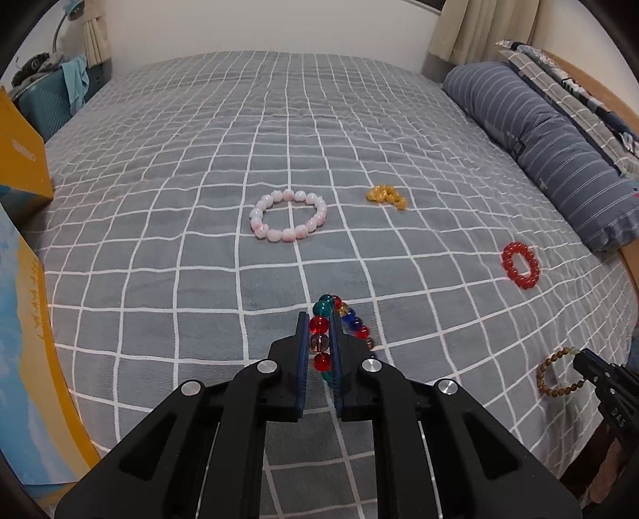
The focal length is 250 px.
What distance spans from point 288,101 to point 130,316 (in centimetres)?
52.4

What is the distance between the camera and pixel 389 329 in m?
0.17

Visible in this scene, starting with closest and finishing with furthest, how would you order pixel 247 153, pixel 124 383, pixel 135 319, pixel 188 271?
1. pixel 124 383
2. pixel 135 319
3. pixel 188 271
4. pixel 247 153

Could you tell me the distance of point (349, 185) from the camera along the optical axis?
27.9 centimetres

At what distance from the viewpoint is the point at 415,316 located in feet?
0.59

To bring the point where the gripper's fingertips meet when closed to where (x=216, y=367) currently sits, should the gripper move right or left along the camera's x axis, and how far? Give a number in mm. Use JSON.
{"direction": "left", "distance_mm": 66}

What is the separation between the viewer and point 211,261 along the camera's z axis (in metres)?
0.18

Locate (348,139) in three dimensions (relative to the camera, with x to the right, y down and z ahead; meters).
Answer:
(0.051, -0.203, 0.369)

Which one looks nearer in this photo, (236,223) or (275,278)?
(275,278)

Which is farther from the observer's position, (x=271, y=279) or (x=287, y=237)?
(x=287, y=237)

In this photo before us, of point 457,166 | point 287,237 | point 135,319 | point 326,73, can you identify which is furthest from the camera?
point 326,73

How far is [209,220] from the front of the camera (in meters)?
0.21

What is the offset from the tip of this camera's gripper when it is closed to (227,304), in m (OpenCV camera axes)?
(-0.064, -0.005, 0.035)

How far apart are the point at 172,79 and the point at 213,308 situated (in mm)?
841

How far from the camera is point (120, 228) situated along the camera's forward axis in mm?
189

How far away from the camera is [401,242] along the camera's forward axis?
8.82 inches

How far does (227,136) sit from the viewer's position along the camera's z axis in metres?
0.33

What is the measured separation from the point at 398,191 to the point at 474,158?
0.35 meters

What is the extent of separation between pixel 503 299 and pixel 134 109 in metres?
0.85

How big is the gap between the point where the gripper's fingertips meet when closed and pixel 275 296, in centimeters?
5.4

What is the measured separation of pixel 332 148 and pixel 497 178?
1.227 ft

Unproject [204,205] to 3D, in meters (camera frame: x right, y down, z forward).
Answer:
(-0.114, -0.058, 0.223)

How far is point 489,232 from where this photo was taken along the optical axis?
0.26 meters

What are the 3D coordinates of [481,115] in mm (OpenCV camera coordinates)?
(582, -522, 610)

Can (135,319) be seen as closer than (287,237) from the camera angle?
Yes

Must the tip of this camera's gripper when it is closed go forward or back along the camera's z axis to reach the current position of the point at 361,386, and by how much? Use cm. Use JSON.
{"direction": "back", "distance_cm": 6.1}

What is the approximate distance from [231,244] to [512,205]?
46.5 cm
